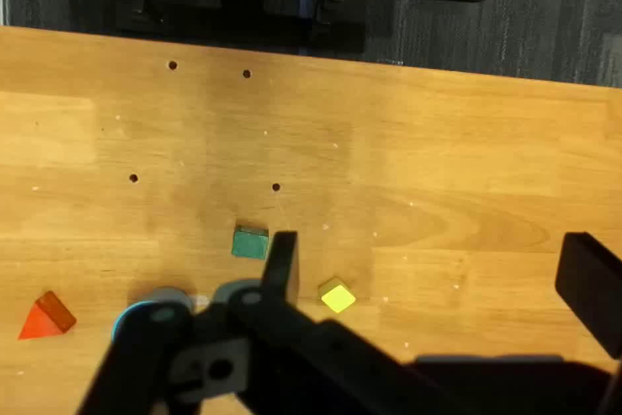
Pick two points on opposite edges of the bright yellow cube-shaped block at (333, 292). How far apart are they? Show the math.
Physical size ~ 3.8 cm
Edges: (326, 282), (346, 308)
Size in the image = sqrt((346 - 326)**2 + (308 - 282)**2) = 33 px
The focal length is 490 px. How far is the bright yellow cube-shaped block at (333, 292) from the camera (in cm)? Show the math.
Depth = focal length * physical size / size in the image = 490 * 3.8 / 33 = 56.4 cm
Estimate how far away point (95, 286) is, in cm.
54.7
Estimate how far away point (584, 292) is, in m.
0.146
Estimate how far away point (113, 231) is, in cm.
54.1
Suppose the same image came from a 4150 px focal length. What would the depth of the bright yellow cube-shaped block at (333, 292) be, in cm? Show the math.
Depth = focal length * physical size / size in the image = 4150 * 3.8 / 33 = 477.9 cm
